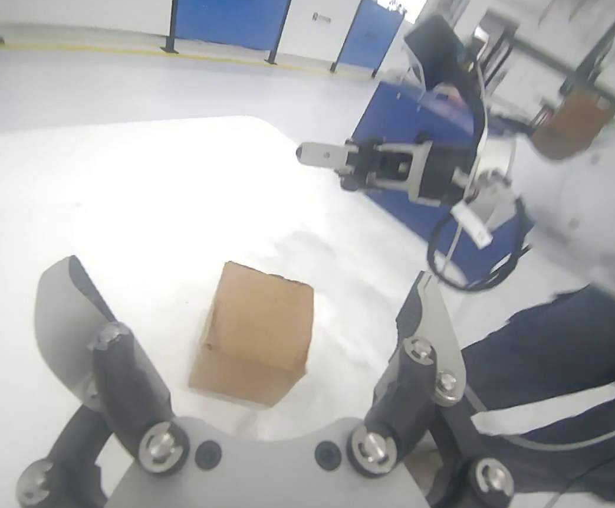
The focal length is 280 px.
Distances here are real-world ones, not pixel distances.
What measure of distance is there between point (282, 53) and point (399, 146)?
428.9 cm

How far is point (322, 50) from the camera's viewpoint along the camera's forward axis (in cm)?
407.4

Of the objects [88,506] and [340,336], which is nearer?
[88,506]

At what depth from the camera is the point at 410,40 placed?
237mm

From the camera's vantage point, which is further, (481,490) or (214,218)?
(214,218)

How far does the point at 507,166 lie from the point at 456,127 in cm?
37.8

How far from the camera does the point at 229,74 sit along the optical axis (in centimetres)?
290.0

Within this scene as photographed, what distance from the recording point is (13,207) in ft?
0.870

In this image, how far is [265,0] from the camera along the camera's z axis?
9.683 feet

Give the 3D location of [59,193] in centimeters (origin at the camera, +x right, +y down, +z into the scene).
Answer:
(-30.2, -7.5, 30.4)

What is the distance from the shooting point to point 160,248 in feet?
1.028

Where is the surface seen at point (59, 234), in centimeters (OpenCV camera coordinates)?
(-26.8, -2.2, 27.0)

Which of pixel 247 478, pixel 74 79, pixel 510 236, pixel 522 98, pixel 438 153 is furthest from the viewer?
pixel 522 98

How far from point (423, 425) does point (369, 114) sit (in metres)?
0.659

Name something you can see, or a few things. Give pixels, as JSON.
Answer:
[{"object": "carton", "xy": [259, 325]}]

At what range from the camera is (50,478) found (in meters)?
0.054

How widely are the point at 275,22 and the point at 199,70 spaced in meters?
1.253

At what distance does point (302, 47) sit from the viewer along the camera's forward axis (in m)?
3.795
